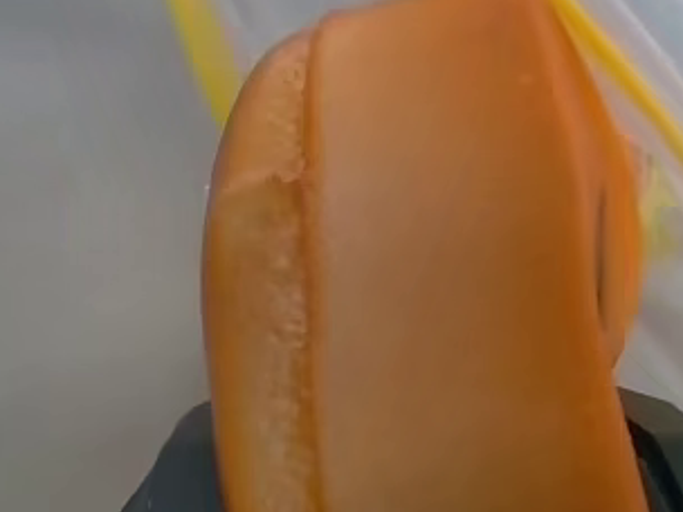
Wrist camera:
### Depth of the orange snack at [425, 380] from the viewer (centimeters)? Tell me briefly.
That's 5.9 cm.

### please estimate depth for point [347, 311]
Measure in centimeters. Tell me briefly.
Approximately 6.1 cm.

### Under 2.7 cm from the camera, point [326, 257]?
No.

